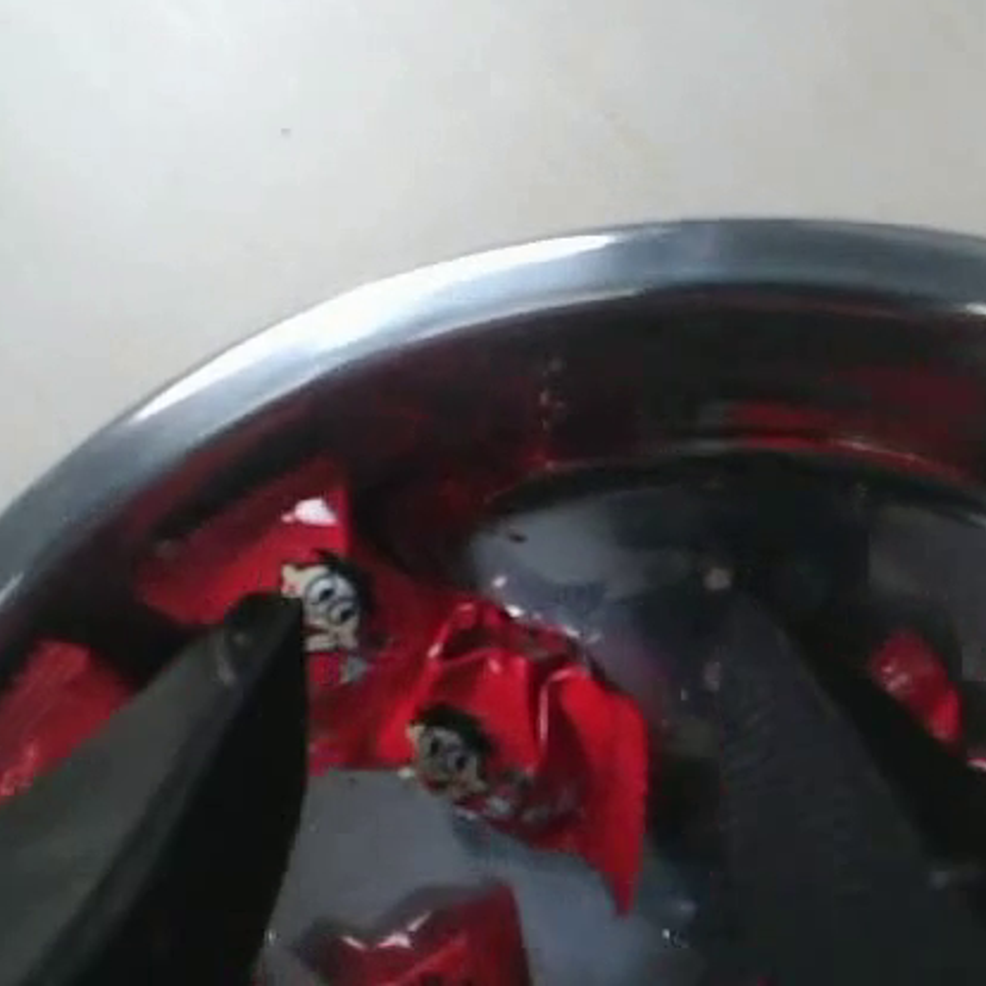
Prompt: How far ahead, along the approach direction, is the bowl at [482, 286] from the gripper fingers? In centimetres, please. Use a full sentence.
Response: The bowl at [482, 286] lies ahead of the gripper tips, along the gripper axis, by 1.3 cm.

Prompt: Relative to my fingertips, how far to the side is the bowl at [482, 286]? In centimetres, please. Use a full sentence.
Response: Taken left-right from the claw, the bowl at [482, 286] is located 0.4 cm to the left.

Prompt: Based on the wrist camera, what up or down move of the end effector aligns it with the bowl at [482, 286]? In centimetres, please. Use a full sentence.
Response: In the wrist view, the vertical jog that puts the tool tip in line with the bowl at [482, 286] is 3.7 cm up.

